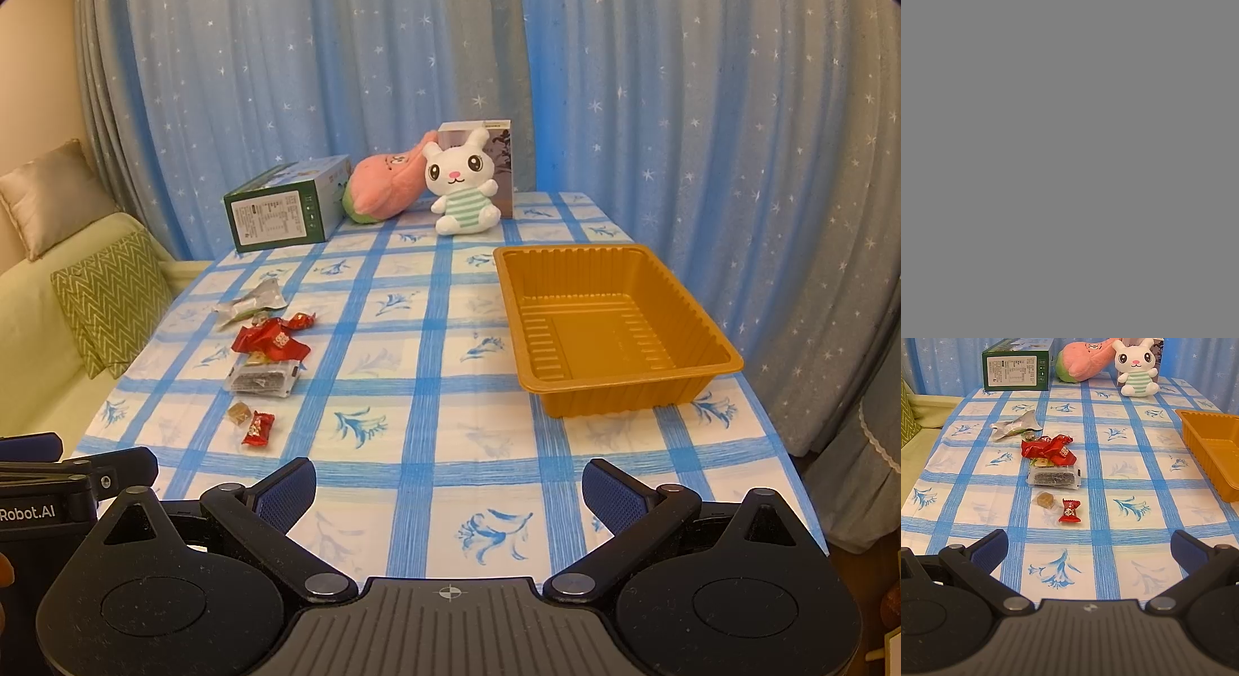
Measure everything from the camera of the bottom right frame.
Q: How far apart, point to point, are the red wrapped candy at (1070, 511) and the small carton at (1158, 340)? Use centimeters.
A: About 62.1 cm.
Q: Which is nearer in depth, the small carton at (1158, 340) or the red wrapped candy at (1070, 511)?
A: The red wrapped candy is in front.
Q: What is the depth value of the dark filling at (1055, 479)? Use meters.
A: 0.400 m.
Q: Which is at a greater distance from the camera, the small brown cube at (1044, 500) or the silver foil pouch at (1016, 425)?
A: The silver foil pouch is the farther one.
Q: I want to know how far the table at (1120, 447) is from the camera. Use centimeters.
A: Looks like 52.0 cm.
